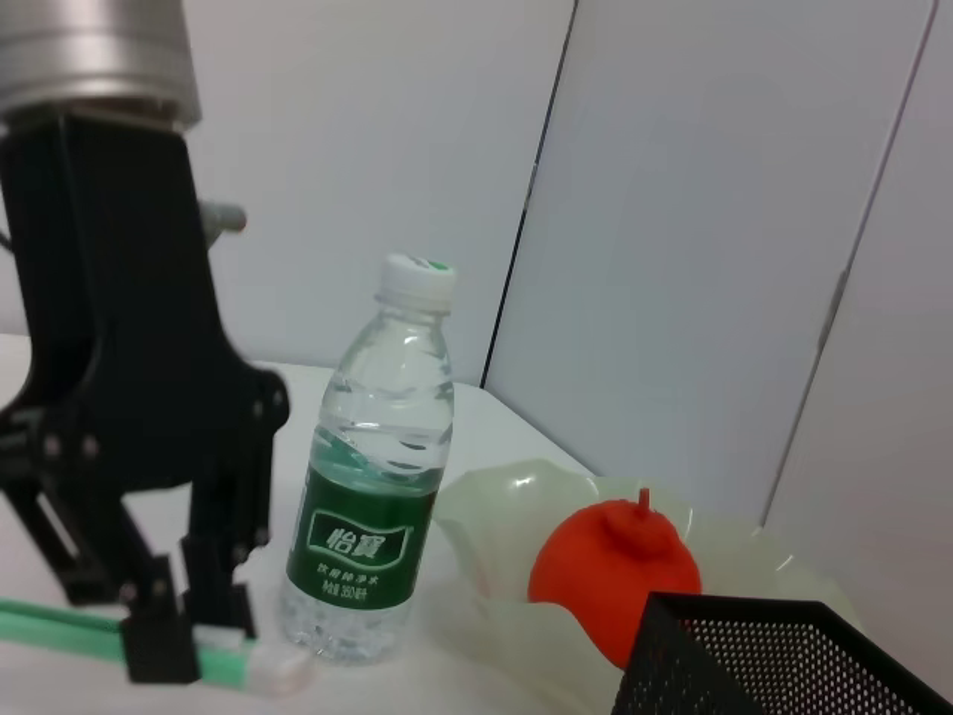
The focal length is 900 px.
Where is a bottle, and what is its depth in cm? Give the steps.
Location: (384, 420)
Edges: (327, 657), (426, 261)
Apparent span = sqrt((426 - 327)^2 + (657 - 261)^2) = 408 px
True span: about 17.8 cm
Depth = focal length * true span / apparent span = 900 * 17.8 / 408 = 39.3 cm
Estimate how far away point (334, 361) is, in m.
0.861
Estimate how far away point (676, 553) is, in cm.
45.8
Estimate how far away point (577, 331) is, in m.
0.789
